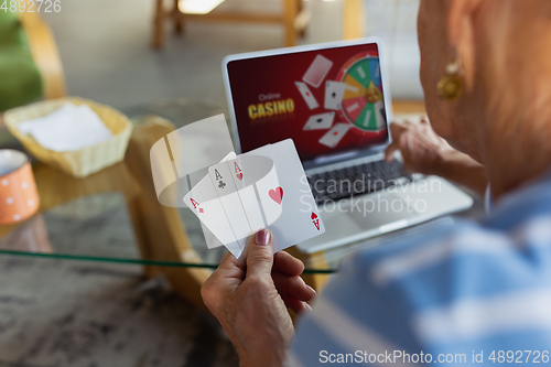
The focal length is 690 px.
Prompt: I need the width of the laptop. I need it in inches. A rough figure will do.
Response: 12 inches, roughly.

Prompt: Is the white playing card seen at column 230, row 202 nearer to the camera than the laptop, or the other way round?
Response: That's the white playing card.

